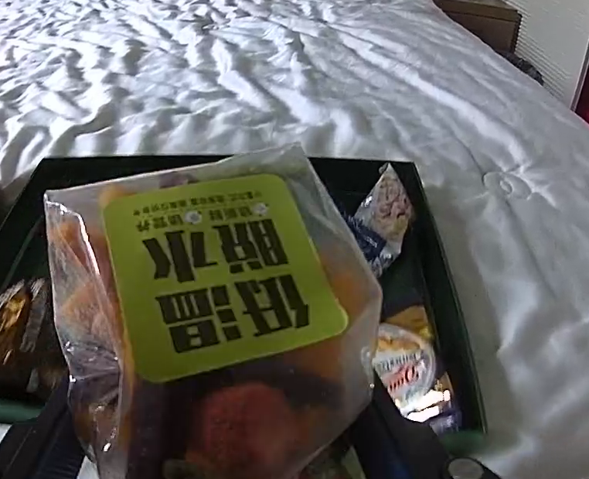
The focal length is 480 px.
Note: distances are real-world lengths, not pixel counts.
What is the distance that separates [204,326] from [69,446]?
0.042 meters

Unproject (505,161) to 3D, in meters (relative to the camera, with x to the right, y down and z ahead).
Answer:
(0.198, -0.072, 0.410)

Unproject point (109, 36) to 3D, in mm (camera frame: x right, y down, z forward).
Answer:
(-265, -305, 624)

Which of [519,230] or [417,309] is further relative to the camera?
[519,230]

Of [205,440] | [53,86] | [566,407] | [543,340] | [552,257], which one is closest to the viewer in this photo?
[205,440]

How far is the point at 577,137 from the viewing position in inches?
17.80

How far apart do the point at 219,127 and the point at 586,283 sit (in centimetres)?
33.6

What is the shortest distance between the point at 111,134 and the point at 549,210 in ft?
1.279

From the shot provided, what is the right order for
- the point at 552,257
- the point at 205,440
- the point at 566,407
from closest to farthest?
1. the point at 205,440
2. the point at 566,407
3. the point at 552,257

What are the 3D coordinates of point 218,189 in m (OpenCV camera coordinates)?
(-0.016, -0.010, 0.099)

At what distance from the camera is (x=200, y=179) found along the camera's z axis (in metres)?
0.100

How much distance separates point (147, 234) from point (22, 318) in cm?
17.7

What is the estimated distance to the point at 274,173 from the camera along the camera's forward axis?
0.109 metres

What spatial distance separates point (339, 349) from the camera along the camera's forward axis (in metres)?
0.092

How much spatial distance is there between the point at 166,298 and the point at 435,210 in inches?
11.90

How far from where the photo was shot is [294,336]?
3.44 inches

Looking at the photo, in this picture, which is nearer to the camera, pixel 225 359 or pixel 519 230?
pixel 225 359

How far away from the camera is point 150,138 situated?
0.404m

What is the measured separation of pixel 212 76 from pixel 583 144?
0.423 m

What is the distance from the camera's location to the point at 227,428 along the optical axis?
80mm

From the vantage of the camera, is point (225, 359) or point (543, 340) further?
point (543, 340)

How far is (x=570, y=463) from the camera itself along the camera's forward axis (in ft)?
0.671

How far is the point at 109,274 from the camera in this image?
0.271 ft
